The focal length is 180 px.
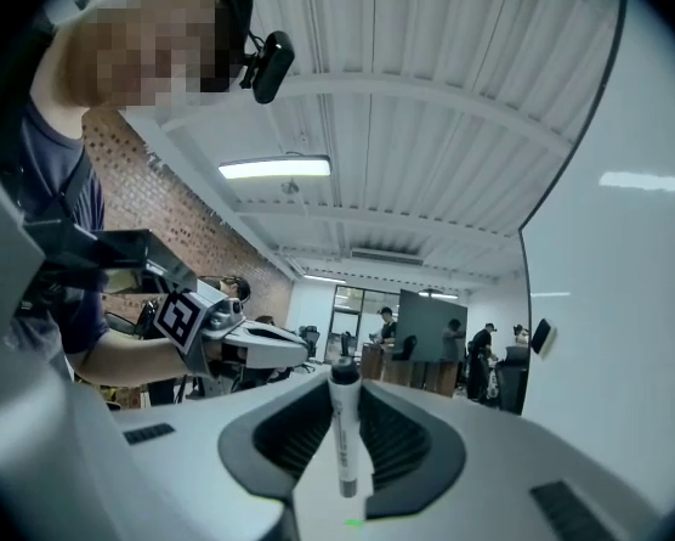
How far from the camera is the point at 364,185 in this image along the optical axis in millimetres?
2181

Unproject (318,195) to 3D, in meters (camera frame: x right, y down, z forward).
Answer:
(-0.271, -1.065, 2.505)

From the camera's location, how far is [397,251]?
370.4cm

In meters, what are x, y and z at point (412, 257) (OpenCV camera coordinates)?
(1.431, -0.268, 3.350)

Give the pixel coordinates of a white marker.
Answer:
(344, 435)

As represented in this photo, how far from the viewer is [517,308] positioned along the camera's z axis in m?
2.972

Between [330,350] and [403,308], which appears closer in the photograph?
[403,308]

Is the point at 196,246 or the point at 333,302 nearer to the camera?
the point at 196,246

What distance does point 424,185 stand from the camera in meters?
1.957

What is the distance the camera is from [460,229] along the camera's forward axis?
8.020 feet

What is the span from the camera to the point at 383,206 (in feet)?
8.161

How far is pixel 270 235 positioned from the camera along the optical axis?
12.903 feet

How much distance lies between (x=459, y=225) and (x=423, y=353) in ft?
6.555

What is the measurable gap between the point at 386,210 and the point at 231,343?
8.875ft

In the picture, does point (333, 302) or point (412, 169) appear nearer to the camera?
point (412, 169)

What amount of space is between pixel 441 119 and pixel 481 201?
126.3 cm

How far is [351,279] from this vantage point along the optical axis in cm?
466.7

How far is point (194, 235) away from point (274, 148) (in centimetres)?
151.8
